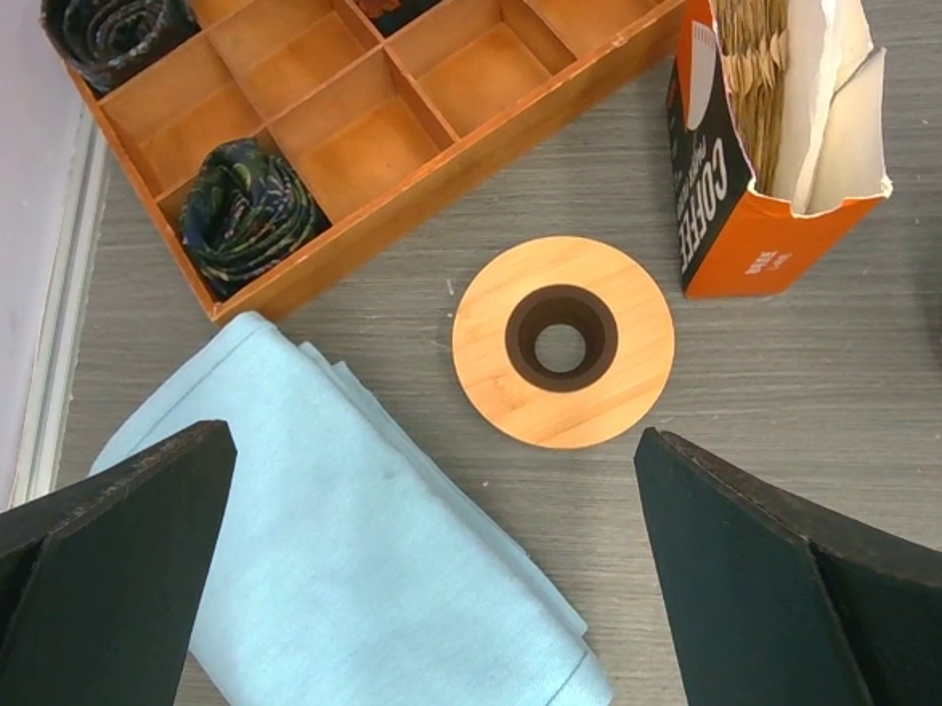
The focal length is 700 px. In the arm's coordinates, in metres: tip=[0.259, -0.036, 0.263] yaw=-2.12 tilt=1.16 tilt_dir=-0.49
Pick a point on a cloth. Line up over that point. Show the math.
Cloth: at (254, 219)
Where the gripper would land: (494, 517)
Error right in the picture ≈ -0.124 m
Error up in the picture ≈ 0.157 m
Picture right, in the arm's axes = (cos(yaw), sin(yaw)) = (cos(-2.12), sin(-2.12)) = (-0.522, -0.853)
Picture up, in the arm's axes = (-sin(yaw), cos(yaw)) = (0.853, -0.522)
Move = error right × picture right + error up × picture up = -0.124 × (-0.522, -0.853) + 0.157 × (0.853, -0.522) = (0.199, 0.024) m
Target = tip + move = (0.259, -0.036) + (0.199, 0.024) = (0.458, -0.012) m
Distance to move = √(0.199² + 0.024²) = 0.200 m
Lined up already (within 0.02 m)? 0.200 ≥ 0.02, so no
